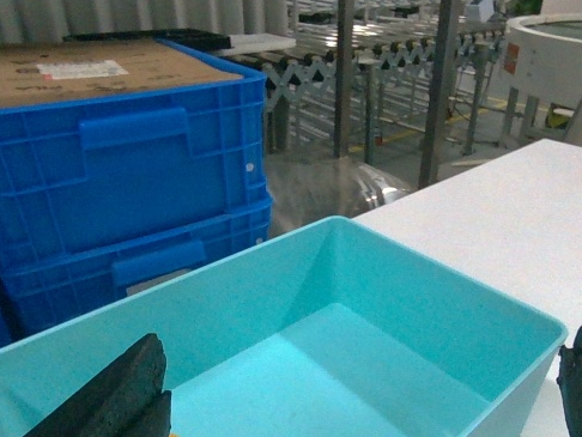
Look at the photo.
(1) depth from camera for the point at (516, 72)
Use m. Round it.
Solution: About 1.96 m.
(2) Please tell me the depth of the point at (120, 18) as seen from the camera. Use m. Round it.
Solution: 1.94 m or so.
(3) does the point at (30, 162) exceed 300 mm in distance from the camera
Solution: Yes.
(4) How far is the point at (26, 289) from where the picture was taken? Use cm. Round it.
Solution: That's 51 cm.
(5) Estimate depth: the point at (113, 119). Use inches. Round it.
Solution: 19 in from the camera.
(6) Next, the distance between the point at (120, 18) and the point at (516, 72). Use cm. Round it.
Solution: Roughly 158 cm.
